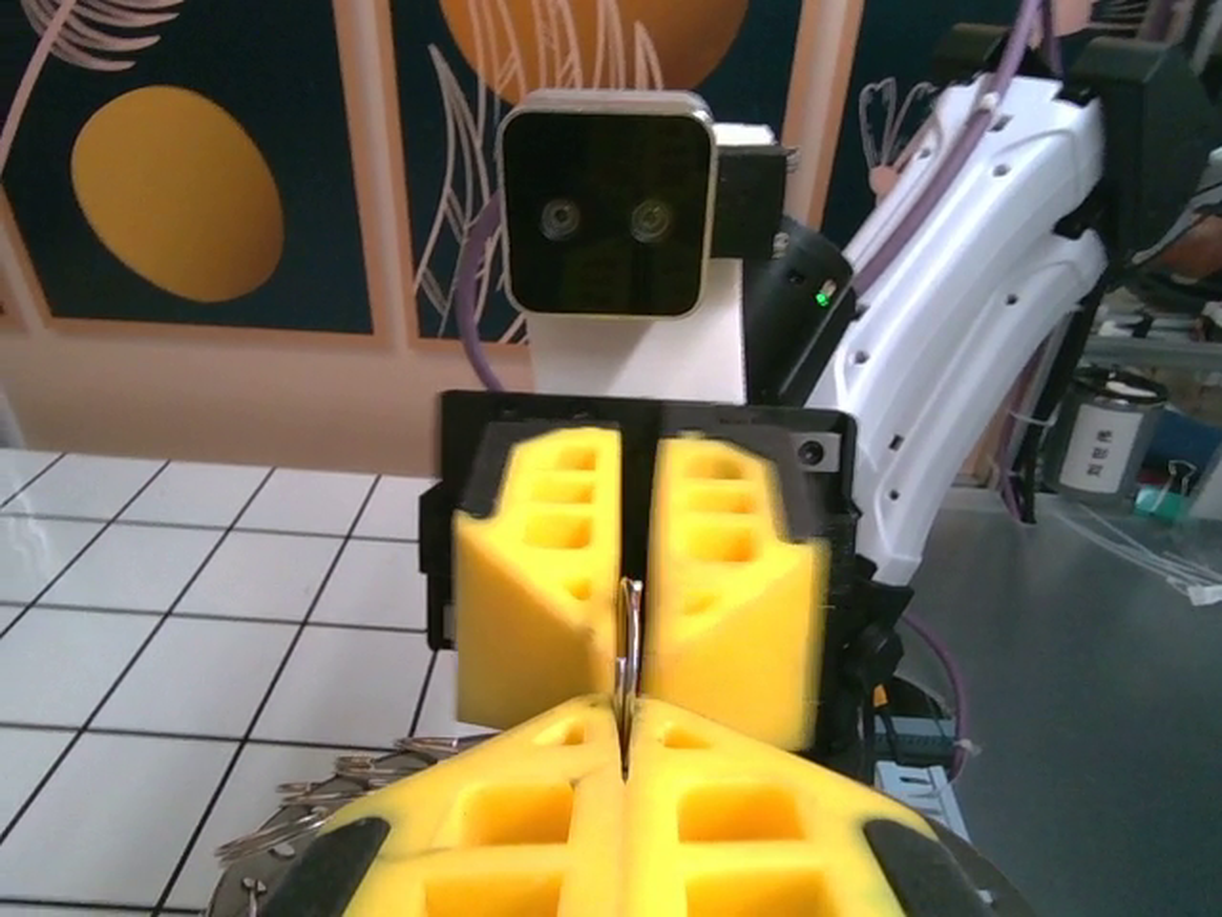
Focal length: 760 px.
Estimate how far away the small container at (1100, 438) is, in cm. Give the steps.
Physical size: about 12.7 cm
Edge pixels: (1080, 501), (1124, 371)
Size in the image = sqrt((1124 - 1080)^2 + (501 - 371)^2) = 137 px
Depth = focal length * physical size / size in the image = 760 * 12.7 / 137 = 70.5 cm
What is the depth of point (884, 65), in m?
0.57
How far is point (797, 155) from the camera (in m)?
0.61
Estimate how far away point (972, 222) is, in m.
0.30
